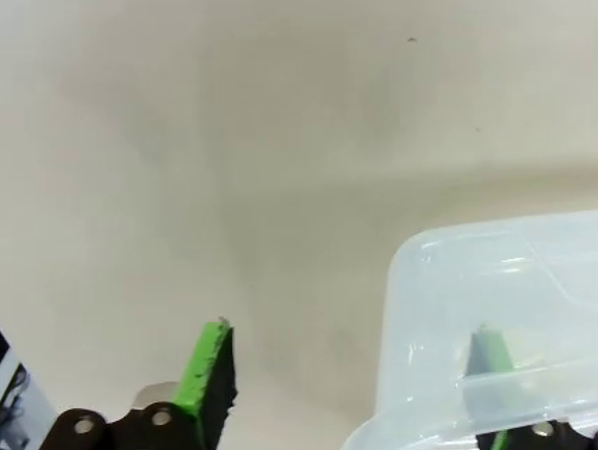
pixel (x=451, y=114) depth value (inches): 6.4
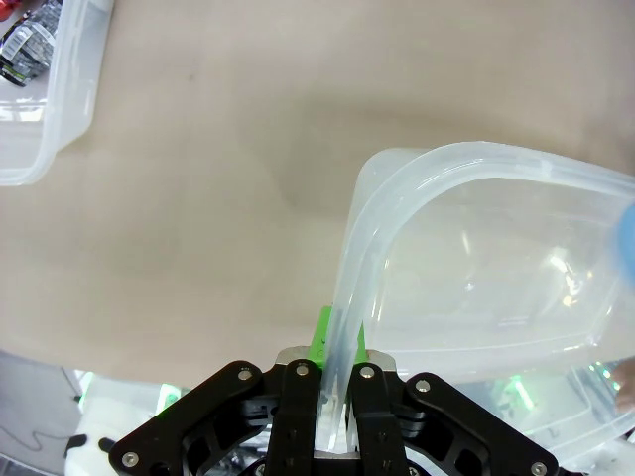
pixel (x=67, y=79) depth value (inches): 6.8
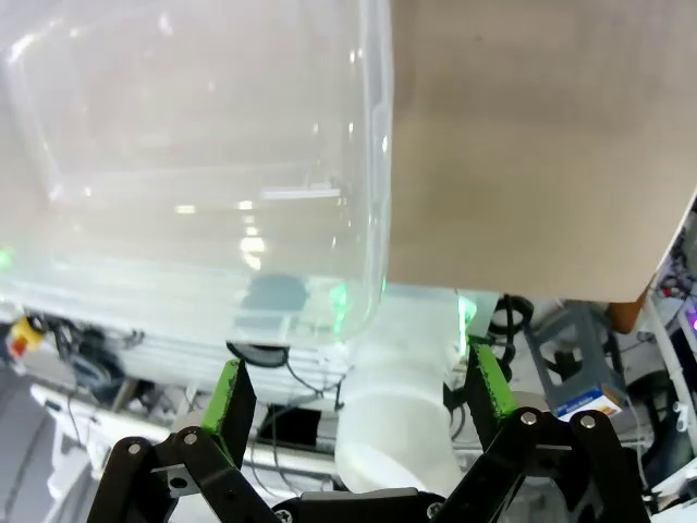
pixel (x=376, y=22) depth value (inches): 7.0
